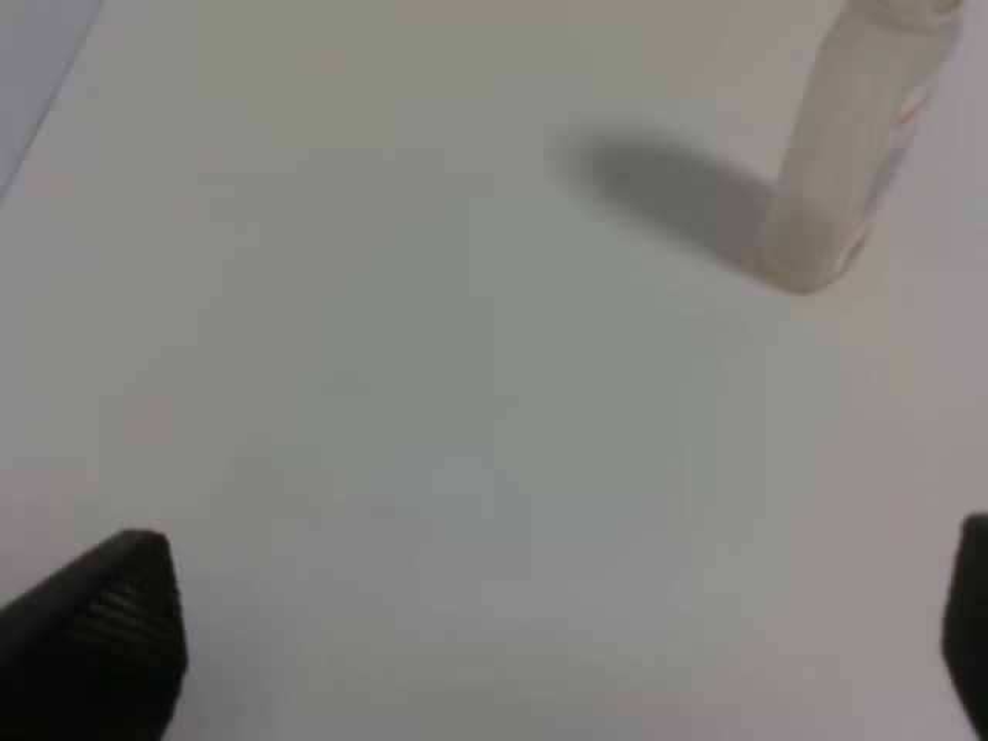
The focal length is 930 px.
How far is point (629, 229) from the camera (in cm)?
48.4
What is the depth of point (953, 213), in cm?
49.6
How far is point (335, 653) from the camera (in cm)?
35.5
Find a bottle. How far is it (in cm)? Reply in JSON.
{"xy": [849, 155], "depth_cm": 39.6}
